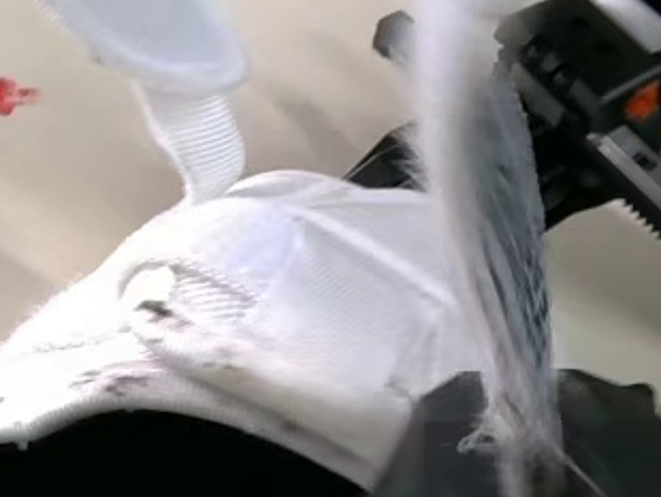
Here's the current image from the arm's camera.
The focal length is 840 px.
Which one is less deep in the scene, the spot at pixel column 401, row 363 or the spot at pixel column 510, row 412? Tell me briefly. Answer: the spot at pixel column 510, row 412
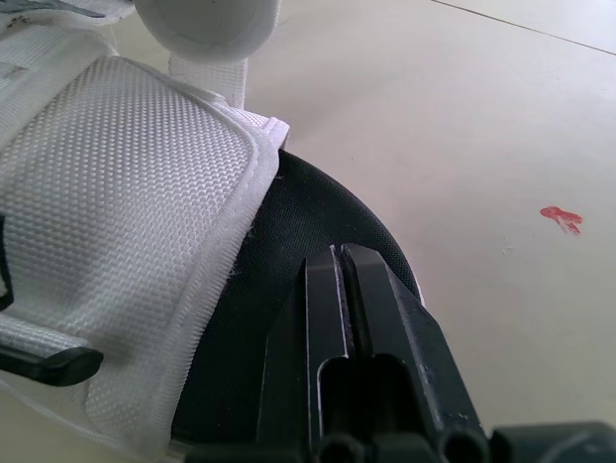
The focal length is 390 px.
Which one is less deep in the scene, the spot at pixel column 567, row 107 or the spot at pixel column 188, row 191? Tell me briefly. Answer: the spot at pixel column 188, row 191
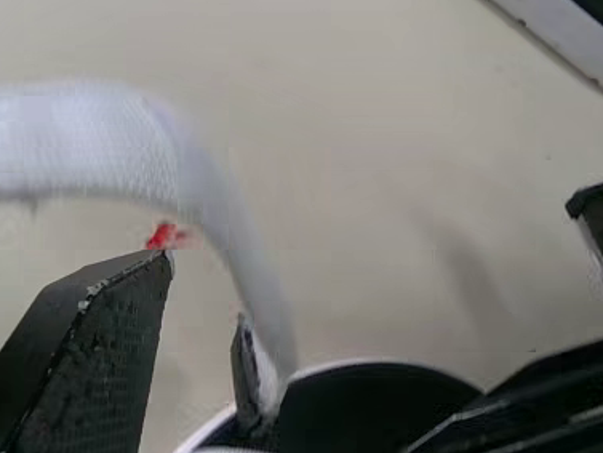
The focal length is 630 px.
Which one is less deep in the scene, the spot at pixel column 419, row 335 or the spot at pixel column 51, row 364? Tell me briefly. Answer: the spot at pixel column 51, row 364
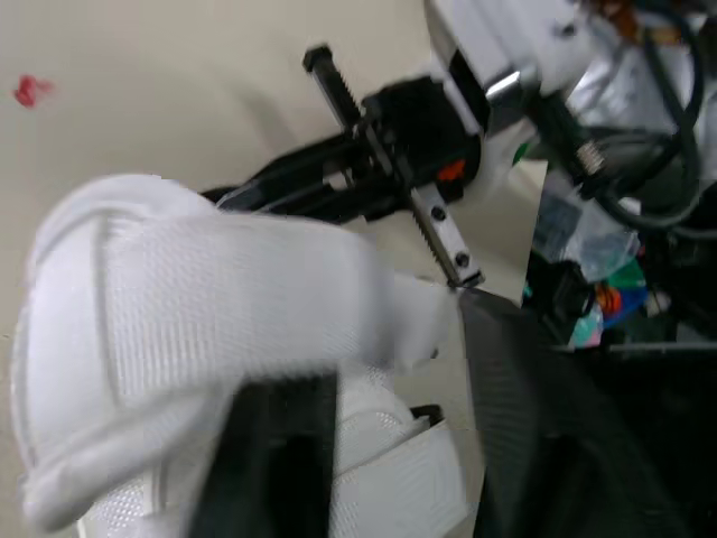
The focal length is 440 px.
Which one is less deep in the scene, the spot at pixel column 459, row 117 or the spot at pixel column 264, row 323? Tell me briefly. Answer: the spot at pixel column 264, row 323
